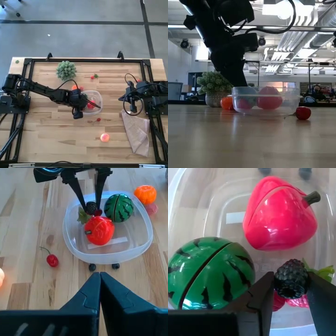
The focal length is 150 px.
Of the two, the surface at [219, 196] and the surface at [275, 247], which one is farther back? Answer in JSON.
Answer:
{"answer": "surface at [219, 196]"}
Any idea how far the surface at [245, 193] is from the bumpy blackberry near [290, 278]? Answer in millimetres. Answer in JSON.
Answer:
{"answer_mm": 121}
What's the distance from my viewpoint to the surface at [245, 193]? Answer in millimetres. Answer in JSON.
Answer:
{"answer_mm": 174}
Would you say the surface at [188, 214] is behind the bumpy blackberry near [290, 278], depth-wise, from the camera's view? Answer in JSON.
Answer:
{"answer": true}
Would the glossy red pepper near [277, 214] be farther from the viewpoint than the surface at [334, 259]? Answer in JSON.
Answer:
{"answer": false}
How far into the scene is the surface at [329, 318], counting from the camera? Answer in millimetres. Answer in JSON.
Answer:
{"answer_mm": 63}
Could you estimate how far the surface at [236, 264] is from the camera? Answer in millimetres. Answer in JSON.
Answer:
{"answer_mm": 104}
